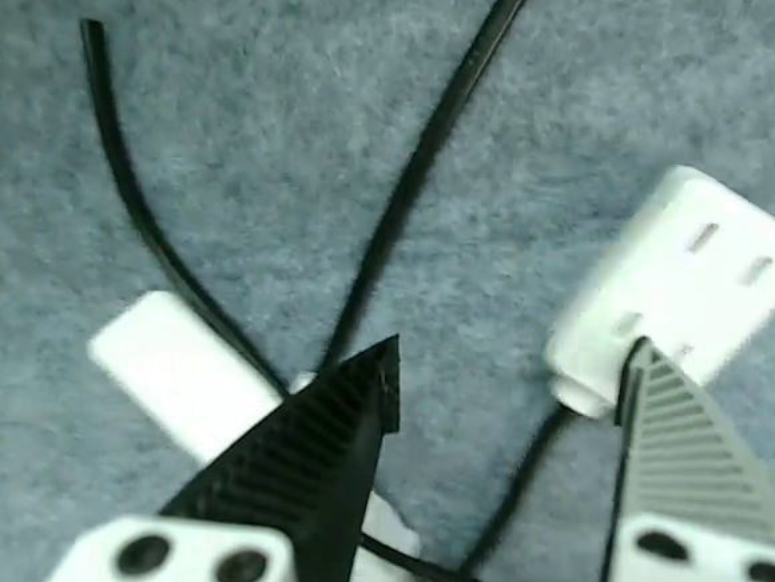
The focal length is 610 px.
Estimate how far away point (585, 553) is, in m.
0.15
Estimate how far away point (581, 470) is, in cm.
14.4
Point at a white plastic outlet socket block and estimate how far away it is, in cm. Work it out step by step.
Pixel: (688, 281)
Edges: (584, 415), (753, 204)
Apparent size = √((753 − 584)² + (415 − 204)²) = 270 px
True size ≈ 5.6 cm
Depth = focal length × true size ÷ apparent size = 610 × 5.6 ÷ 270 = 12.7 cm
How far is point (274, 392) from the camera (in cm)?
15.2
